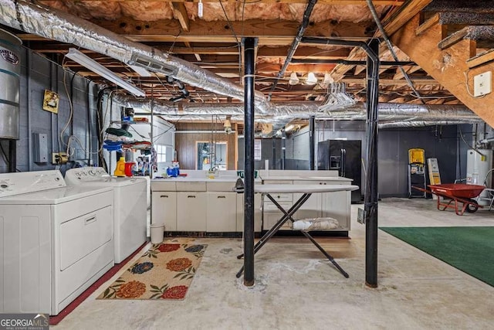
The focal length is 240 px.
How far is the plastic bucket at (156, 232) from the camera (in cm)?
330.5
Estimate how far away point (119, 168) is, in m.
3.332
